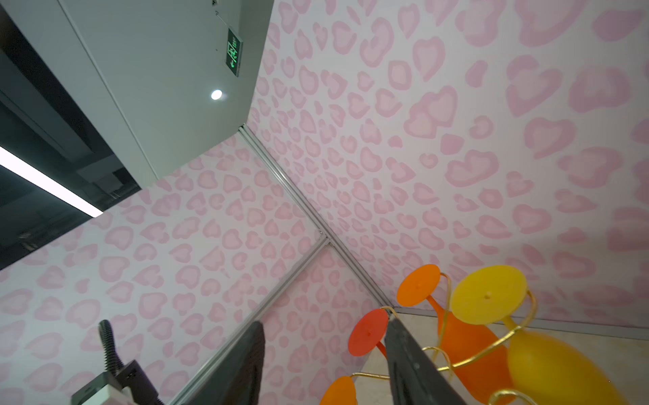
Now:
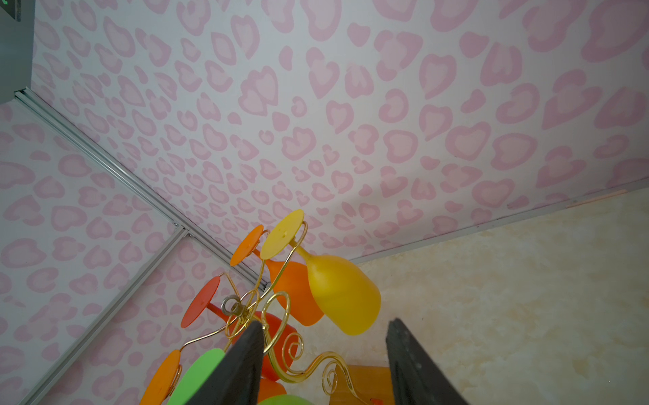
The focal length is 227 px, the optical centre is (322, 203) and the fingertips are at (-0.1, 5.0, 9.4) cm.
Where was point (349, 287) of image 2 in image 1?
[587, 395]
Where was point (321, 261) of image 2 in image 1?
[541, 344]
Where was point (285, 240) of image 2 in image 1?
[495, 308]
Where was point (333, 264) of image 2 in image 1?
[562, 355]
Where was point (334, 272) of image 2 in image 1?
[563, 367]
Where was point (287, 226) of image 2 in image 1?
[490, 285]
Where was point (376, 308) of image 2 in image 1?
out of view
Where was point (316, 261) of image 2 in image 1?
[532, 343]
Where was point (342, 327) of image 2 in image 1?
out of view
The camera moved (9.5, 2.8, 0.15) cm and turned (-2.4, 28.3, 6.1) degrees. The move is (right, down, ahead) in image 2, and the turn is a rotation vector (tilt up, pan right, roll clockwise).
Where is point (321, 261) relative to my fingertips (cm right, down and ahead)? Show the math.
Match in image 1: (541, 344)
Lens distortion: small
With the camera's turn undone = (541, 344) rotated by (2.4, -28.3, -6.1) degrees = (392, 285)
Shift in x = 392 - 321 = 71 px
Pixels from centre = 392 - 322 = 70 px
Depth = (focal length × move right - pixels from centre × move ahead) / shift = (227 × 9.5 - 70 × 0.15) / 71 = (2156.5 - 10.5) / 71 = 2146 / 71 = 30.2 cm
Right of the camera ≈ -0.1 cm
Down from the camera ≈ 7.2 cm
Offset = (right, down, depth) - fingertips = (-0.1, 7.2, 30.2) - (-0.1, 5.0, 9.4) = (0.0, 2.2, 20.8) cm
Is that point where the fingertips would close? no
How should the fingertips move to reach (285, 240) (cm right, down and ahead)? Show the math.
Match in image 1: (495, 308)
Lens distortion: small
With the camera's turn undone = (495, 308) rotated by (2.4, -28.3, -6.1) degrees = (364, 267)
Shift in x = 364 - 285 = 79 px
Pixels from centre = 364 - 322 = 42 px
Depth = (focal length × move right - pixels from centre × move ahead) / shift = (227 × 9.5 - 42 × 0.15) / 79 = (2156.5 - 6.3) / 79 = 2150.2 / 79 = 27.2 cm
Right of the camera ≈ -4.4 cm
Down from the camera ≈ 4.1 cm
Offset = (right, down, depth) - fingertips = (-4.4, 4.1, 27.2) - (-0.1, 5.0, 9.4) = (-4.3, -0.9, 17.8) cm
Is that point where the fingertips would close? no
